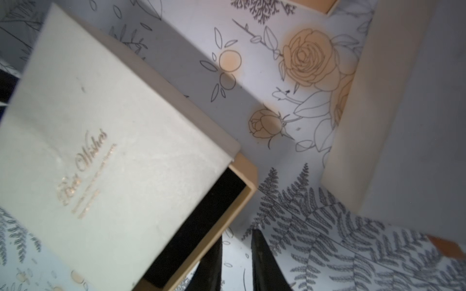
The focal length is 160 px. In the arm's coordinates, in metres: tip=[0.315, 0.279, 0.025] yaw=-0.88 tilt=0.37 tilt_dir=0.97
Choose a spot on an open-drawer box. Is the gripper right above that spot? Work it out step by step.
Open-drawer box: pixel (120, 165)
Where the gripper would land: (238, 227)
Gap right in the picture ≈ -0.050 m
Gap up in the picture ≈ 0.044 m
Picture right, in the arm's axes = (cos(yaw), sin(yaw)) = (cos(-0.88), sin(-0.88)) = (0.637, -0.771)
Picture up, in the arm's axes = (-sin(yaw), cos(yaw)) = (0.771, 0.637)
Move = gap right * picture right + gap up * picture up = -0.050 * (0.637, -0.771) + 0.044 * (0.771, 0.637) = (0.002, 0.067) m
Goal = tip + move = (0.315, 0.279) + (0.002, 0.067) = (0.317, 0.346) m
Length of the move = sqrt(0.002^2 + 0.067^2) = 0.067 m
Lined up (within 0.02 m)? 0.067 >= 0.02, so no
